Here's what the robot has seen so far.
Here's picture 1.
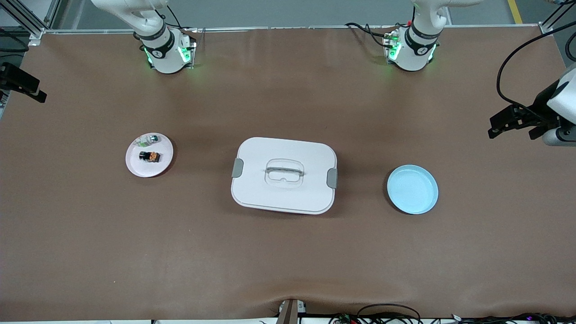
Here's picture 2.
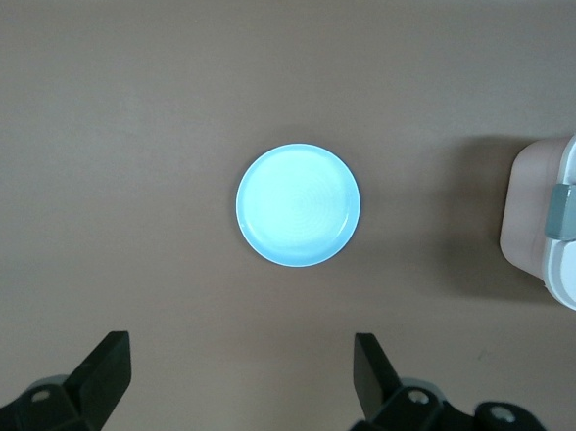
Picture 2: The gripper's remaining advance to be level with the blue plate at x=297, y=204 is 42.2 cm.
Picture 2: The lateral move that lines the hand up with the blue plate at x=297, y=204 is 5.8 cm right.
